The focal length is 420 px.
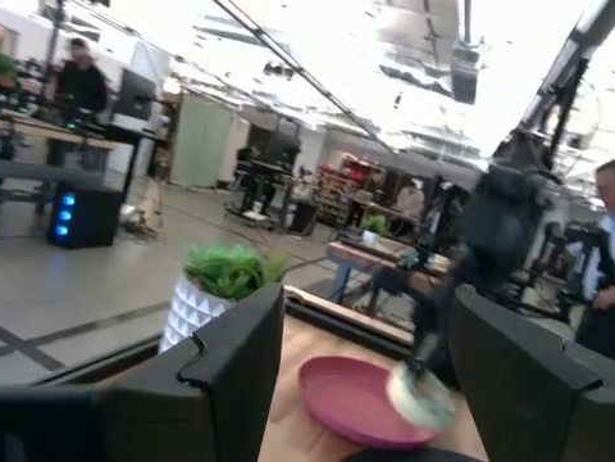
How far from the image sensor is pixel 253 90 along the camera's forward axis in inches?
248.09

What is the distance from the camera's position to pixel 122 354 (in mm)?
519

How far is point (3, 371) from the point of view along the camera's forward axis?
2204mm

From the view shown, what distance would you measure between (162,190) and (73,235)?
7.155 feet

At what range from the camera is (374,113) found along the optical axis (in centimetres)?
620.3

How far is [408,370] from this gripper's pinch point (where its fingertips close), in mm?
412

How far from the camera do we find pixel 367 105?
6200 millimetres

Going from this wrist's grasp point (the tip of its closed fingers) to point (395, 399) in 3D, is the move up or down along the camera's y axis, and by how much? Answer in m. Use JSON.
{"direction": "down", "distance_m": 0.177}

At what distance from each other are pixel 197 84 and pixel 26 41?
6.872ft

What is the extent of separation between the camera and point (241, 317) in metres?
0.084

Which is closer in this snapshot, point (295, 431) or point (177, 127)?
point (295, 431)

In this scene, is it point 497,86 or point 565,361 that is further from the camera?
point 497,86

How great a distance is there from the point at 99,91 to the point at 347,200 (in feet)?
11.097

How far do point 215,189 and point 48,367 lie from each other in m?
4.456

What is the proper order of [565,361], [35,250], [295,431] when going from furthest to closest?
1. [35,250]
2. [295,431]
3. [565,361]

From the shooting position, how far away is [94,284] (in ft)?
11.772

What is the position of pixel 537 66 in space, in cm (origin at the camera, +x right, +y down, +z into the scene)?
(256.7, -183.8, 444.4)

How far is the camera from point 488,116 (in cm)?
574.7

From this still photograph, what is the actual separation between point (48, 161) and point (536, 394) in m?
5.242

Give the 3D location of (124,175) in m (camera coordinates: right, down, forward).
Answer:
(-2.382, -0.730, 5.600)

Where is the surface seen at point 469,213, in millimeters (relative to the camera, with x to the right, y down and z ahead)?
(171, -18, 426)

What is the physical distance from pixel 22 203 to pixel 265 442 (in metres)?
5.618

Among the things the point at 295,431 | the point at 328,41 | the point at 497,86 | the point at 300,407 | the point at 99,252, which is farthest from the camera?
the point at 328,41

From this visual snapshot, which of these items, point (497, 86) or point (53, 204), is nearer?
point (53, 204)

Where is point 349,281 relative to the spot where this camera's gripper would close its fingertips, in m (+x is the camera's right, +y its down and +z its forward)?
(0.199, 0.238, 2.003)

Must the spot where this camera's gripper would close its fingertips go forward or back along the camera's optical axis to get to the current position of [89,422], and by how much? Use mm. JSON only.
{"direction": "back", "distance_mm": 73}

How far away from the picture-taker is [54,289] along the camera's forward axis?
3.303 metres
